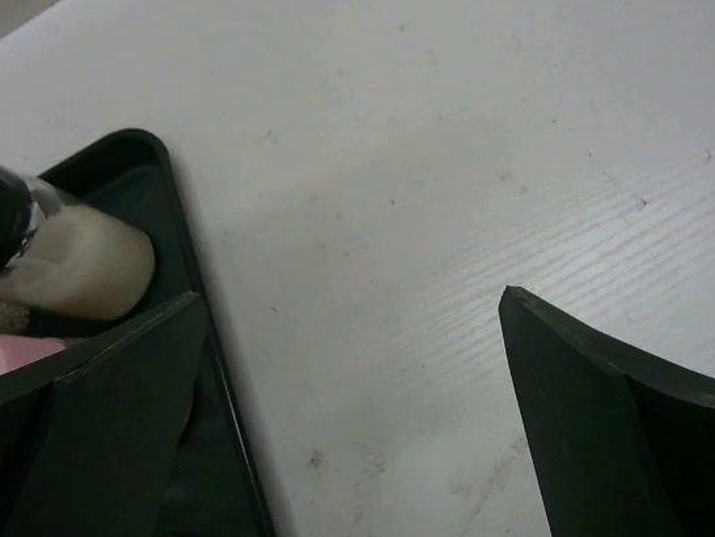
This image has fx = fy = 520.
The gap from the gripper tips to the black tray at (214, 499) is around 17 centimeters.
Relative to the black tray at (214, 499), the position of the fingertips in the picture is higher.
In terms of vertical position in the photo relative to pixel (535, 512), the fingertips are further up.
